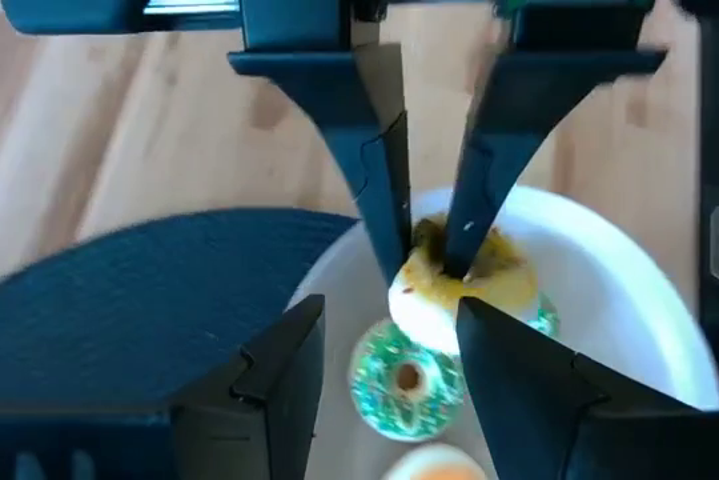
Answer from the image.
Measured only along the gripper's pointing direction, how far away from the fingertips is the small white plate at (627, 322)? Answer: 8.8 centimeters
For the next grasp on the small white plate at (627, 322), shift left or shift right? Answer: Right
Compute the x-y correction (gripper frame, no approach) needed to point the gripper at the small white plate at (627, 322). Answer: Right 12.1 centimeters / down 5.2 centimeters
